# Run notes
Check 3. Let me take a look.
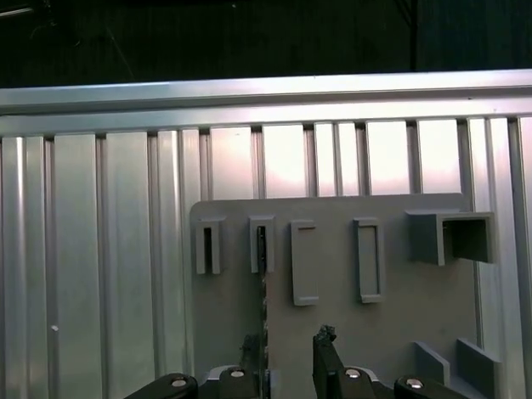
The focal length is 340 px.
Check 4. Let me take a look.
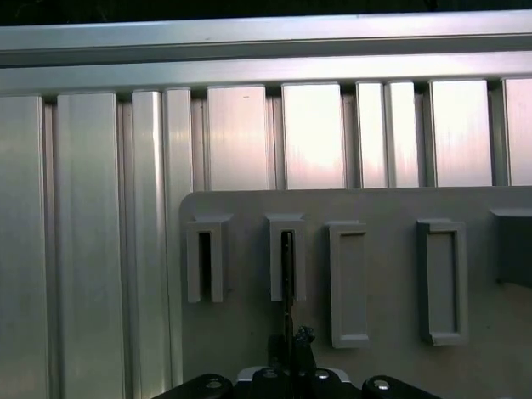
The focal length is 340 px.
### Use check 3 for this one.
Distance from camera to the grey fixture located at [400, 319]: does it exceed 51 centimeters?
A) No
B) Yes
A

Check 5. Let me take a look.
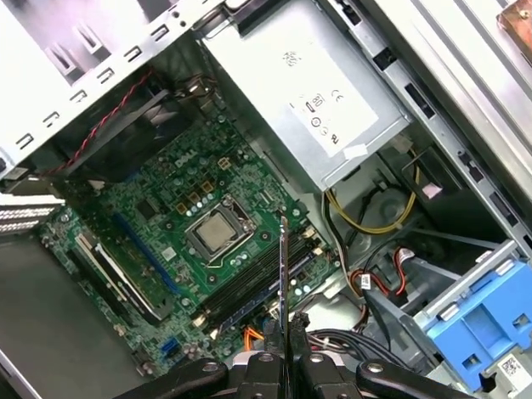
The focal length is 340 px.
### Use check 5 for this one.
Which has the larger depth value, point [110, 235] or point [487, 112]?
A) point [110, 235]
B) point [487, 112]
B

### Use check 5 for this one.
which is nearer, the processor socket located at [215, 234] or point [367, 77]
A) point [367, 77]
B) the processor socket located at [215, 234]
A

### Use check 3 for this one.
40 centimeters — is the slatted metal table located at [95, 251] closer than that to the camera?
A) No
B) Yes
B

